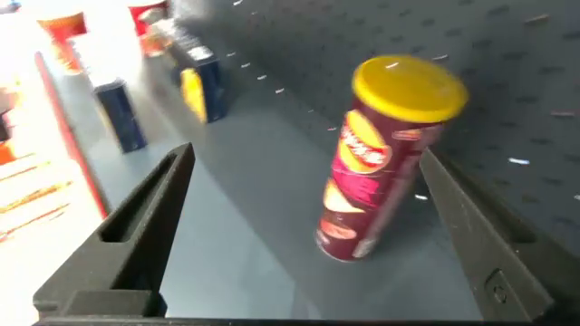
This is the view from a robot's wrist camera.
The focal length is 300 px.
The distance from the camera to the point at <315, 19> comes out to thirty-eight centimetres.
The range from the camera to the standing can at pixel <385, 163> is twenty-three centimetres.
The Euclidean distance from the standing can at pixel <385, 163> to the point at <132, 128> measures thirty-four centimetres.
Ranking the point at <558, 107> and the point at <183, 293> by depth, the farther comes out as the point at <183, 293>.
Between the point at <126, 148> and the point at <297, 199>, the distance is twenty-five centimetres.
